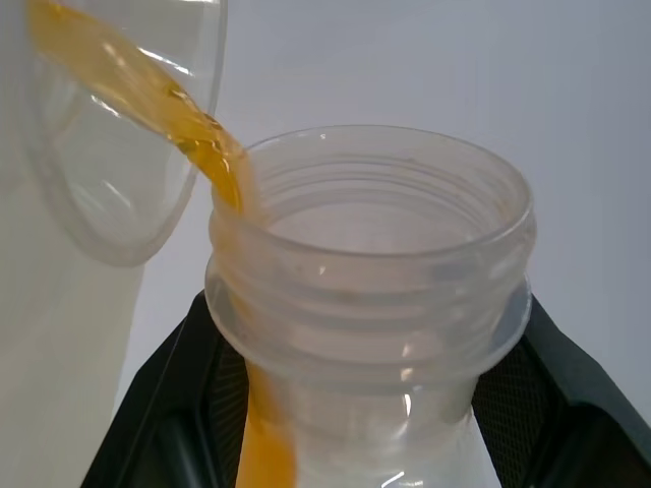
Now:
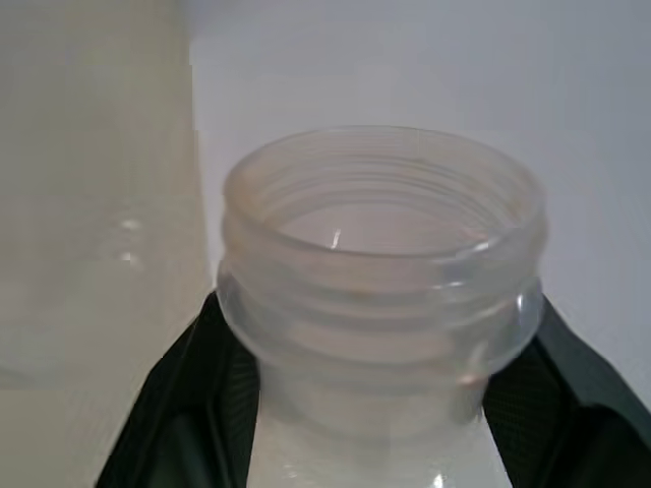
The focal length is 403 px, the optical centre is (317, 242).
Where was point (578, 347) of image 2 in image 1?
on the gripper
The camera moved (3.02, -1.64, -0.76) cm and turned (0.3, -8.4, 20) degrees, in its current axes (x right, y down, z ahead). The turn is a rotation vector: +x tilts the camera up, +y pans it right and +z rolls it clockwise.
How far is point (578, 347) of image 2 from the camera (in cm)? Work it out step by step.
Same point in image 1: it moves with the camera, so can't triangulate
Depth by eye ≈ 6.7 cm
